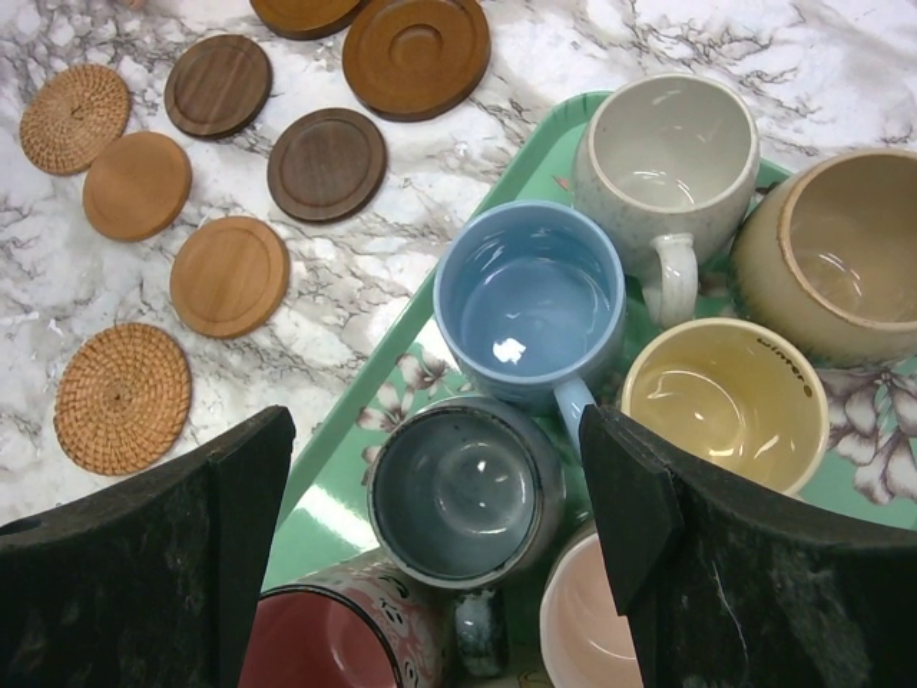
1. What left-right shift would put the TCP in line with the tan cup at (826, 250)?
right 0.212 metres
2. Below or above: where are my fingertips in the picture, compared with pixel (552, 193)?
below
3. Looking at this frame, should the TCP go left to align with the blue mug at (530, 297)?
no
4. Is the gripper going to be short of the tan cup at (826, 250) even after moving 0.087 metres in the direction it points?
yes
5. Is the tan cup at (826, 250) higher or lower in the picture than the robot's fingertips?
higher
